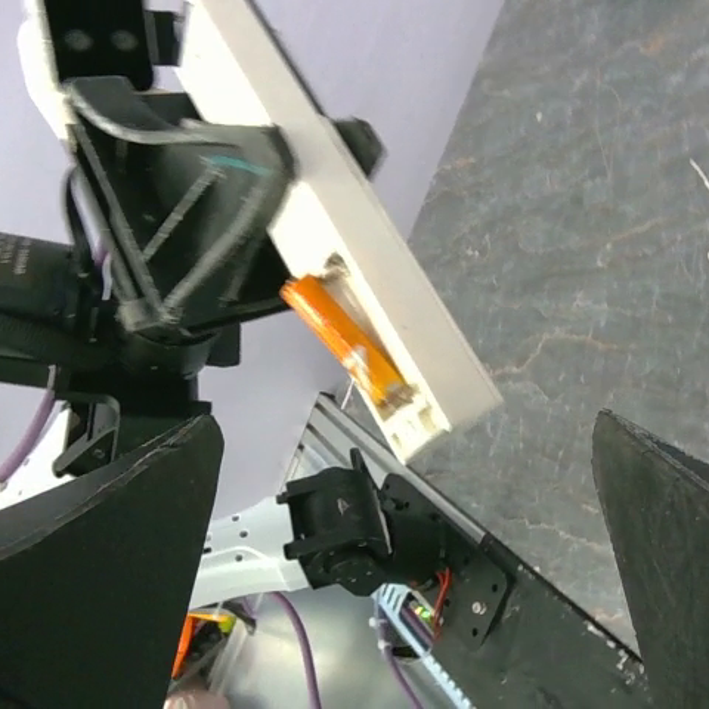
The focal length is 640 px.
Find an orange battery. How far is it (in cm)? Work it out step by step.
Position in the image: (368, 362)
Endpoints: (295, 280), (395, 397)
Apparent size = √((395 − 295)² + (397 − 280)²) = 154 px
Physical size ≈ 4.3 cm
Depth = focal length × physical size ÷ apparent size = 640 × 4.3 ÷ 154 = 17.9 cm
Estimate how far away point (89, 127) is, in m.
0.230
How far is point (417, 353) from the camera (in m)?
0.165
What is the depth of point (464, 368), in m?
0.168
